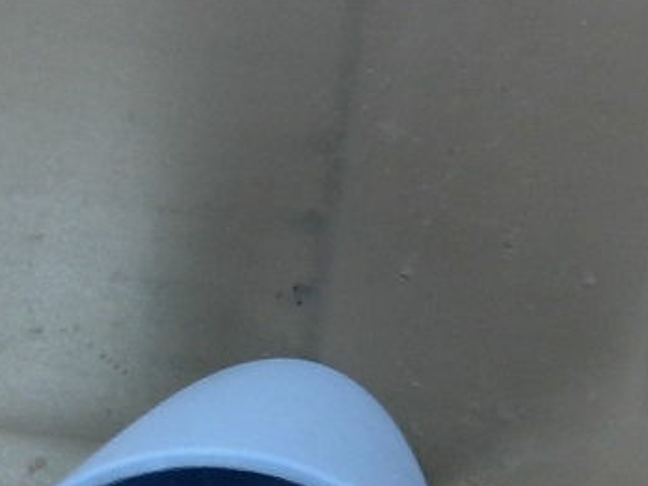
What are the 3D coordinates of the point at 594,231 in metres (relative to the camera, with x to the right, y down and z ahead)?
(0.068, -0.003, 0.215)

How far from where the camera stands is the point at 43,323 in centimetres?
23.0

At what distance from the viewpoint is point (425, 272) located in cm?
22.0

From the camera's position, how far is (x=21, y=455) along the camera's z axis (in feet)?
0.770

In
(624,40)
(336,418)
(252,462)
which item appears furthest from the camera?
(624,40)

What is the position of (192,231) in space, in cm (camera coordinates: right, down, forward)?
(-3.3, -0.3, 22.4)

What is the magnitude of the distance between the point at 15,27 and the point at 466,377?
0.143m

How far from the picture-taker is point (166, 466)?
0.401 ft

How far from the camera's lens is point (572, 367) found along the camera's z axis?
0.219 m

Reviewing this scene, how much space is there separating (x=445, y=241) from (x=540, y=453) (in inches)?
2.46

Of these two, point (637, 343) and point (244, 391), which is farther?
point (637, 343)

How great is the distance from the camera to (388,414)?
22.4 centimetres

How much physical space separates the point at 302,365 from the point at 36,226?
0.254 ft

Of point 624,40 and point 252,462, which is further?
point 624,40

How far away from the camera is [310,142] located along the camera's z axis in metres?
0.219

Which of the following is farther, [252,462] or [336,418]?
[336,418]

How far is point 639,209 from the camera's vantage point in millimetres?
213

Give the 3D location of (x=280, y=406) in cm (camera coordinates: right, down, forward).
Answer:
(-0.8, 3.0, 15.8)

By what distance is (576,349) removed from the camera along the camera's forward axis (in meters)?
0.219

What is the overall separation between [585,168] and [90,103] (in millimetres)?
124

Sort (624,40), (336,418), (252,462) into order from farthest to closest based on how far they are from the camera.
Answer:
(624,40)
(336,418)
(252,462)

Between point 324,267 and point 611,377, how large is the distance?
80 millimetres

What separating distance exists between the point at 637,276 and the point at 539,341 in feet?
0.098
